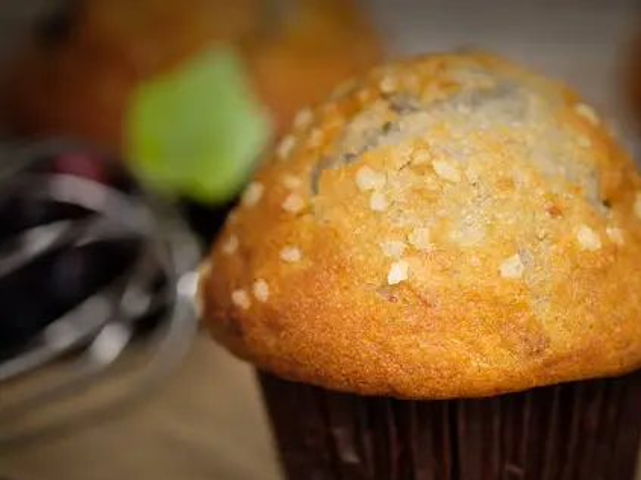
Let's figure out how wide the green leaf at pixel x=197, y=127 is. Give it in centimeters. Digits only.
2.6
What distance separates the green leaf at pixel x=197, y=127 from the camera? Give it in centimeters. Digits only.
33.9
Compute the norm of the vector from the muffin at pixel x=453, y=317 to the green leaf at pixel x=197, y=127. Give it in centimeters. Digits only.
10.6
